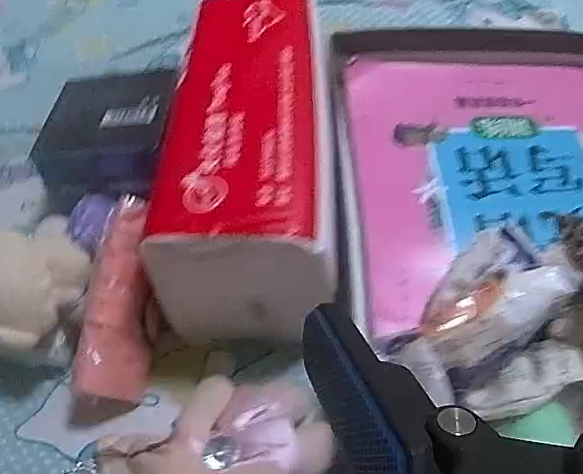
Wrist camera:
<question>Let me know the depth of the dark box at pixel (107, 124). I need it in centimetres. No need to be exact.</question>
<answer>About 28 cm</answer>
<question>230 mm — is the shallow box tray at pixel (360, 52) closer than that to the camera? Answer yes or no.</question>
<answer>No</answer>
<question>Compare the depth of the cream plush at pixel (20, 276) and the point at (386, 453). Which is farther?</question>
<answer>The cream plush at pixel (20, 276)</answer>
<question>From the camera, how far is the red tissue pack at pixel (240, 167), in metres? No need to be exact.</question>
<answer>About 0.22 m</answer>
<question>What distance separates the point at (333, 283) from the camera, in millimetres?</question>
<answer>About 232 mm</answer>
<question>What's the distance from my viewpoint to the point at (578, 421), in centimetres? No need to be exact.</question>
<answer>About 20 cm</answer>
